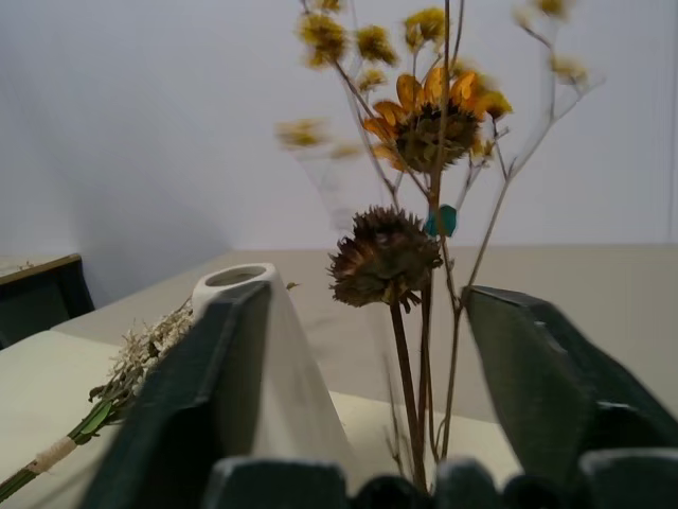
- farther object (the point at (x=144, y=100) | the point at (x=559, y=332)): the point at (x=144, y=100)
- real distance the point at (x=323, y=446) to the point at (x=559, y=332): 0.164 m
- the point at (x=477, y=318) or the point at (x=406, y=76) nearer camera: the point at (x=477, y=318)
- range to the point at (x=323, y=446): 0.208 m
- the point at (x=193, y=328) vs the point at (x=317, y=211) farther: the point at (x=317, y=211)
